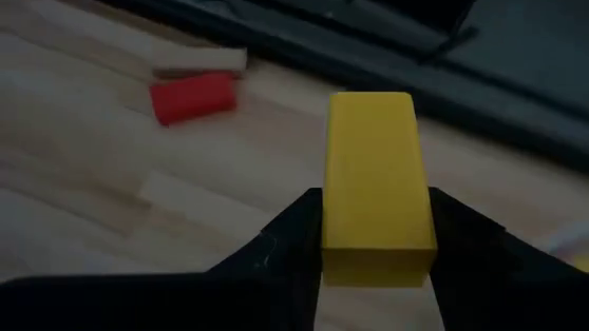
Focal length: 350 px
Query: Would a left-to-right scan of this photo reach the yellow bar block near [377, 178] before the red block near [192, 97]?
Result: no
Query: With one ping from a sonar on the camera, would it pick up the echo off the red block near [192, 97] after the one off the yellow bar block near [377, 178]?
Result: yes
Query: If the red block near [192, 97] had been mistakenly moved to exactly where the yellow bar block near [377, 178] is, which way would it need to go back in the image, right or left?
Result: left
